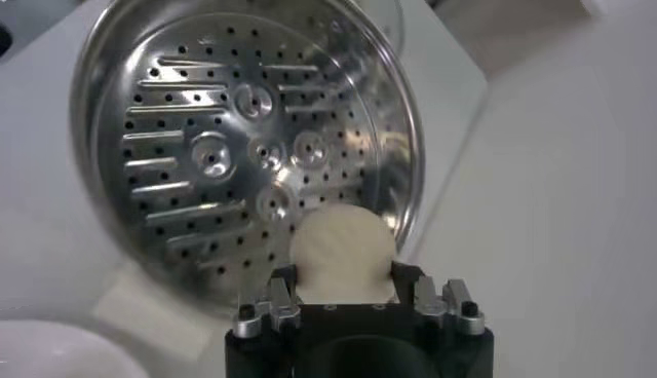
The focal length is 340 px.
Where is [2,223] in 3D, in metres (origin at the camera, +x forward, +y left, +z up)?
(0.348, 0.341, -0.029)

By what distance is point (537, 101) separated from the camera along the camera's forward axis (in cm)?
62.4

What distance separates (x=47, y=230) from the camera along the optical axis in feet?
1.20

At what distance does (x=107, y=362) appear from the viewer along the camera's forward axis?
0.36 meters

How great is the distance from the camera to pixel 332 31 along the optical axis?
355mm

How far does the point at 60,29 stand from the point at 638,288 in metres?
0.69

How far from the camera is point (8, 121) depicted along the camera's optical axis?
36.1cm

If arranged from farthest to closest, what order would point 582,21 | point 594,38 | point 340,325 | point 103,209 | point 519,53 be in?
point 519,53 → point 582,21 → point 594,38 → point 103,209 → point 340,325

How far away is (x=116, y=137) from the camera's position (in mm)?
275

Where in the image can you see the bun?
(342, 254)

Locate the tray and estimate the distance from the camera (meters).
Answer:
(226, 164), 0.320 meters

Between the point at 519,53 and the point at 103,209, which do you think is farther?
the point at 519,53

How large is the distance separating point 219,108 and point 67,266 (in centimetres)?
24.9

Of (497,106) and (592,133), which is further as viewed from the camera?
(497,106)

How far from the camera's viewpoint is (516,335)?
39.3cm

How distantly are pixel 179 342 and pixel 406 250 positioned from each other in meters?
0.43

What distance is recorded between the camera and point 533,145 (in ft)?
1.85

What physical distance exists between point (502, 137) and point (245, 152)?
51.3 cm

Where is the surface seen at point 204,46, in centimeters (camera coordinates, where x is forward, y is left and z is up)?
(32.2, 12.1, 14.2)
